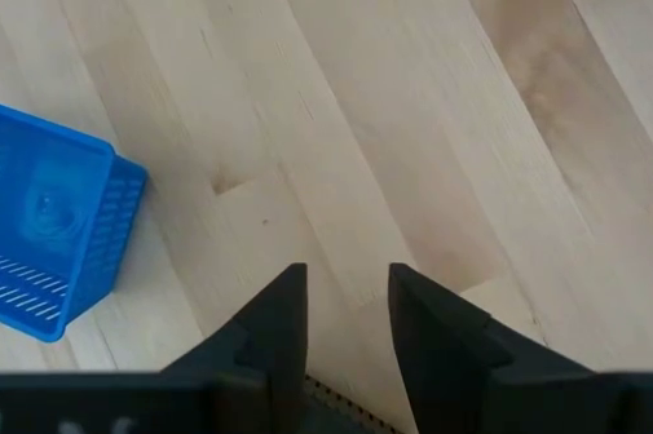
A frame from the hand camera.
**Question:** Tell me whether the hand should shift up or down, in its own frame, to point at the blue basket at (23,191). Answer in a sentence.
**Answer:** Move the gripper down.

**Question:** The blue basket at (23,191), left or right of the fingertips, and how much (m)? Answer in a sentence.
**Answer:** I'd say 0.218 m to the left.

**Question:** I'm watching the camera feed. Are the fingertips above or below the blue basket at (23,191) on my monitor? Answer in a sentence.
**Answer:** In the 2D image, the fingertips are below the blue basket at (23,191).

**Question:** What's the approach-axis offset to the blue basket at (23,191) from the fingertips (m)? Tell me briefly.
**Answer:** The blue basket at (23,191): 0.186 m.

